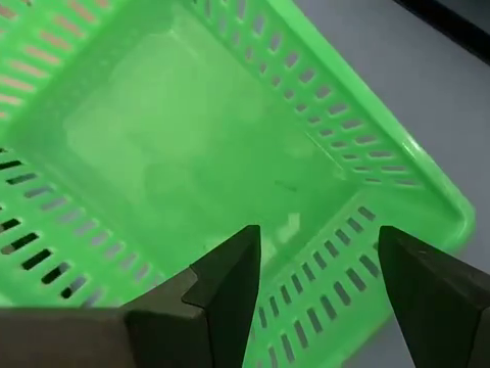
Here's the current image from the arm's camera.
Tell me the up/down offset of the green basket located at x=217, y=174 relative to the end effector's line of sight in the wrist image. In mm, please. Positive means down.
-4
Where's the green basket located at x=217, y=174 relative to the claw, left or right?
left
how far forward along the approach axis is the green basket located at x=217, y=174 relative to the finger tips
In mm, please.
65
